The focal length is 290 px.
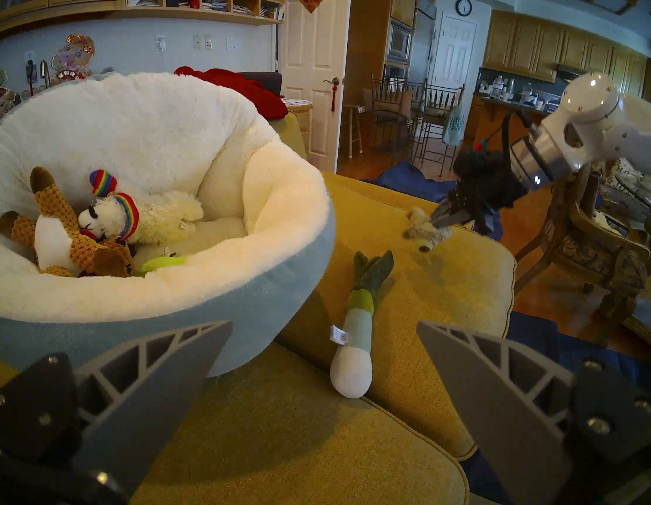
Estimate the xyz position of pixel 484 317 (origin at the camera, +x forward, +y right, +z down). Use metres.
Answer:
(0.483, 0.278, 0.115)

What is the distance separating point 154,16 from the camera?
1.53 metres

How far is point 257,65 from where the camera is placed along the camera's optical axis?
8.033ft

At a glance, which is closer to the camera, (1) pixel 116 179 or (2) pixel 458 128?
(1) pixel 116 179

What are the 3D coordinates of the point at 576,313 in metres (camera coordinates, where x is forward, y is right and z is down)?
(1.478, 1.472, 0.361)

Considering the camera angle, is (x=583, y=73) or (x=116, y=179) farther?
(x=583, y=73)

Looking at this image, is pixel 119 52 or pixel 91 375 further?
pixel 119 52

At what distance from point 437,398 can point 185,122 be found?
1.712ft

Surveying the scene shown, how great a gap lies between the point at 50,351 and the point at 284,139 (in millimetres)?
866

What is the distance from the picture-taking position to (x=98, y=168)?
1.037 feet

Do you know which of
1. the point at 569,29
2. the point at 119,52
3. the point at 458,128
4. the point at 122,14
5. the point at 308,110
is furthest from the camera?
the point at 569,29

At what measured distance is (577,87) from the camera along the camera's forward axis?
28.5 cm

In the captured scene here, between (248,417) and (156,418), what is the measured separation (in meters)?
0.28

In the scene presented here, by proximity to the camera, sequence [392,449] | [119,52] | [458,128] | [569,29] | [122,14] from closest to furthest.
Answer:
1. [392,449]
2. [122,14]
3. [119,52]
4. [458,128]
5. [569,29]

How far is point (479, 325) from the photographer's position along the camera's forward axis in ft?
1.53

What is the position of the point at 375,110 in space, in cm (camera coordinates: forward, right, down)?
(319.6, 58.4, -164.0)

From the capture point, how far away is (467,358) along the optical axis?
0.259ft

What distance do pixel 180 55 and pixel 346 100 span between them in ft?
7.07

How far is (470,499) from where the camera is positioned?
0.67 meters

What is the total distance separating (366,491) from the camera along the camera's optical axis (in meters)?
0.25

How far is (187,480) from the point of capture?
9.31 inches

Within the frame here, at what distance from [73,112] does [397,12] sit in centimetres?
395.9

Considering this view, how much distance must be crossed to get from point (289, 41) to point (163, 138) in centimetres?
272.9
